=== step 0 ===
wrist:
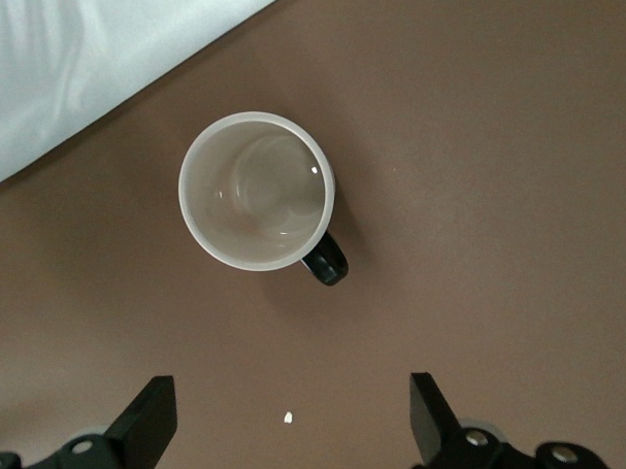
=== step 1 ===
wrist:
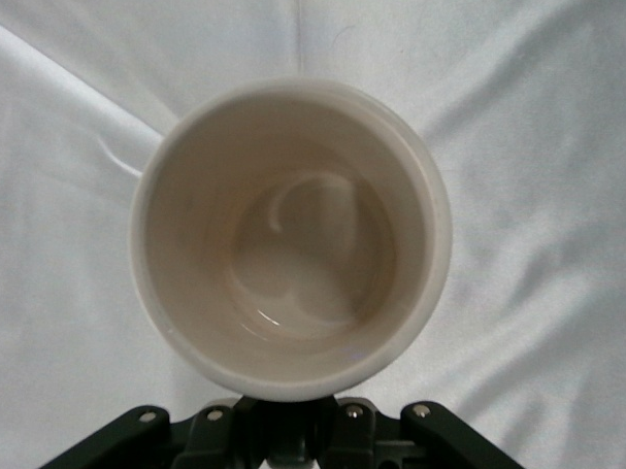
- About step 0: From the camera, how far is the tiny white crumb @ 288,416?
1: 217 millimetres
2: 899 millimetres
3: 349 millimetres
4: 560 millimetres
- 3
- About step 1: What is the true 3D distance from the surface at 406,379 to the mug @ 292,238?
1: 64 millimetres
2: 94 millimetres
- 2
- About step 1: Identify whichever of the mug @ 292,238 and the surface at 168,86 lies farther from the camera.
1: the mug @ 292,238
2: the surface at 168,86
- 2
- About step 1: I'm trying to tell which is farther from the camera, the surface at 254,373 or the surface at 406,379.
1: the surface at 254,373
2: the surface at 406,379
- 2
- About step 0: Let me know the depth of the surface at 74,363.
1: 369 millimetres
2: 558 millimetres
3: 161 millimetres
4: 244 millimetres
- 1
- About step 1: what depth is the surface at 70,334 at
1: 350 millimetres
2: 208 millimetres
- 2
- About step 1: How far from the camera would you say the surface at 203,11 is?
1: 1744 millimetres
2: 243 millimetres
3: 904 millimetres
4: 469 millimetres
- 2
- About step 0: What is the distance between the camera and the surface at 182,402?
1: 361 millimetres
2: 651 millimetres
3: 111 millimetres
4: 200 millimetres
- 1
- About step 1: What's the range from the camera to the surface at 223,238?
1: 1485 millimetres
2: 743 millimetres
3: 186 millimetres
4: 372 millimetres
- 3
